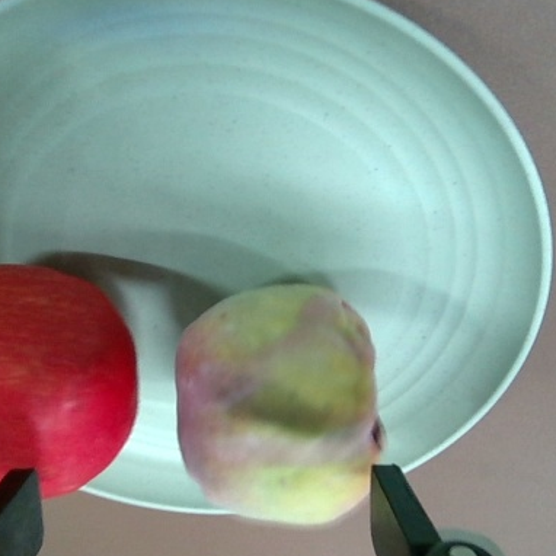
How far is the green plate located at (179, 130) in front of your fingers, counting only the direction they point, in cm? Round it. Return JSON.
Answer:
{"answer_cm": 2}
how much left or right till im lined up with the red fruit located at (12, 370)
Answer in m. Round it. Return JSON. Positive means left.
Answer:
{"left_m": 0.05}
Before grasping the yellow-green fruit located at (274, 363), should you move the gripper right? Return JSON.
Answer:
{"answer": true}
